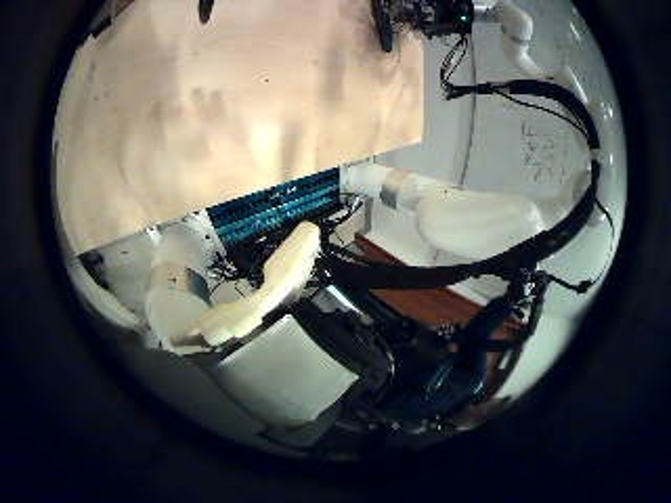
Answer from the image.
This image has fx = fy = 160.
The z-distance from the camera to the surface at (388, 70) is 397 millimetres.
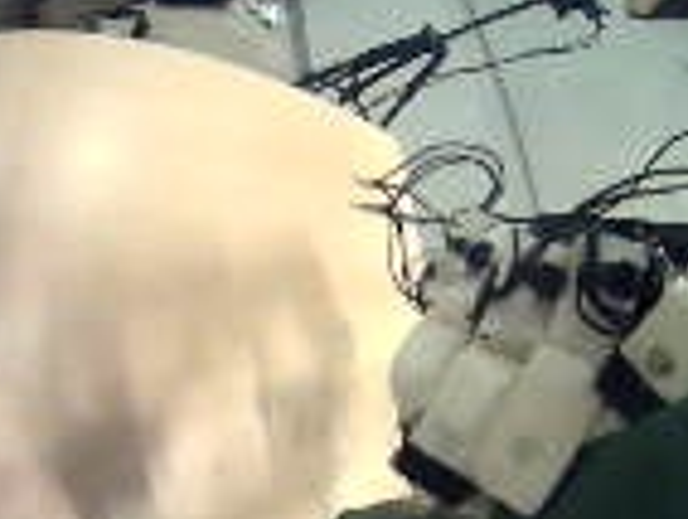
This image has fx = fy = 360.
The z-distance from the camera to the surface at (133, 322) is 331 millimetres.
